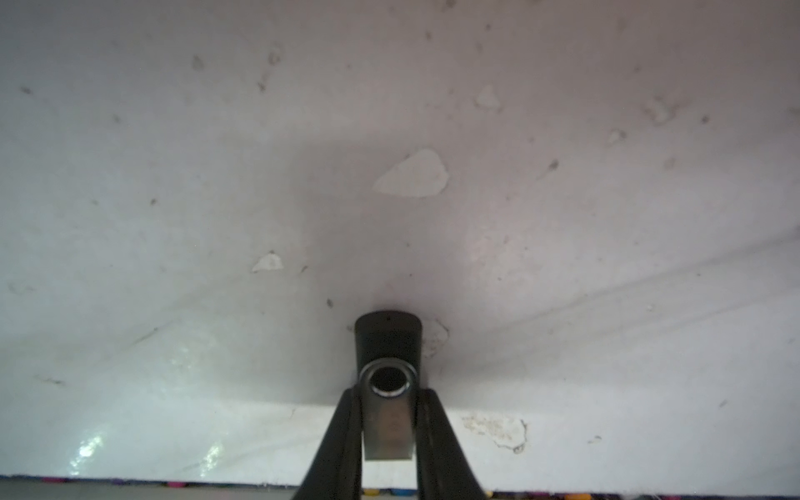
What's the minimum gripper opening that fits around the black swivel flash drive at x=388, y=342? Just about 0.7 in.
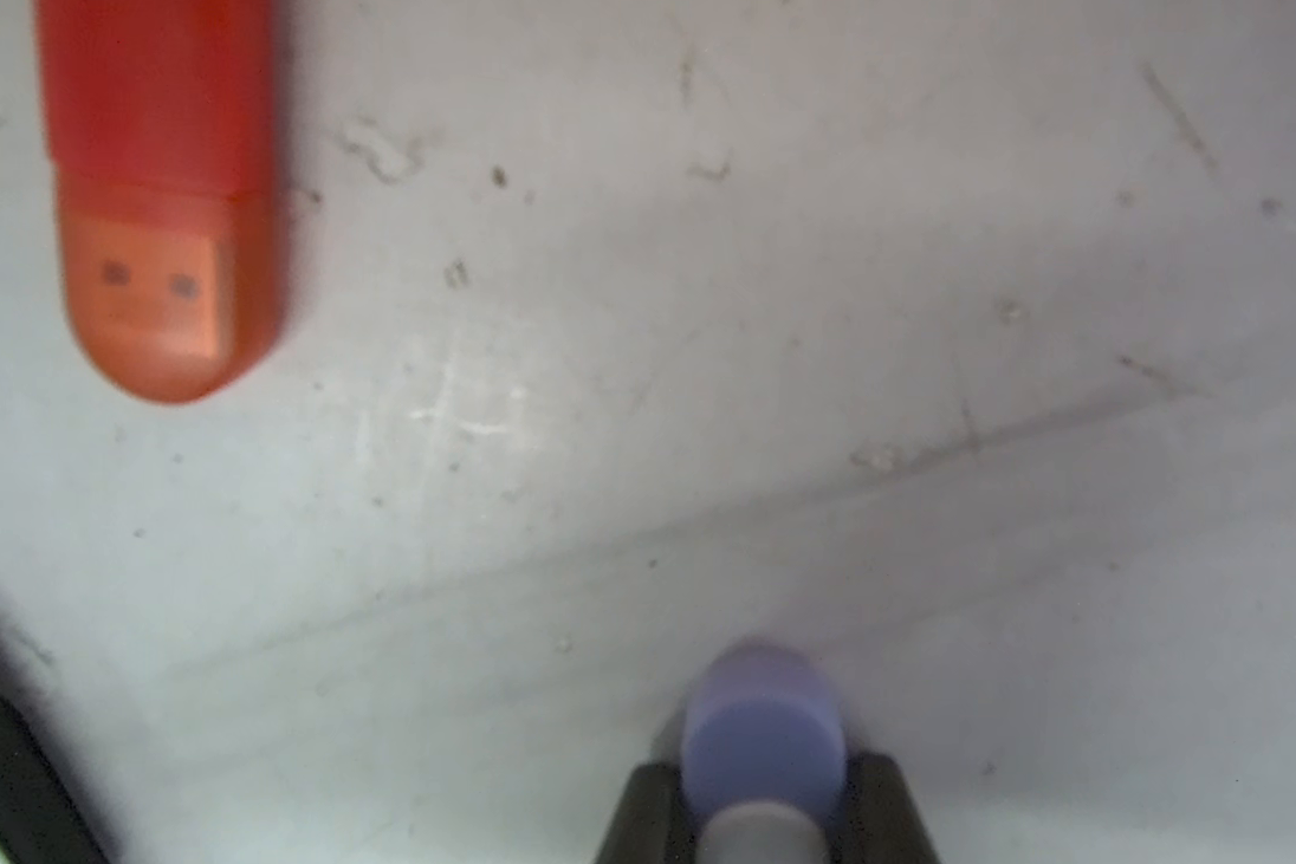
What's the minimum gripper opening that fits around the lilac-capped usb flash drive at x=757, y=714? Just about 0.7 in.
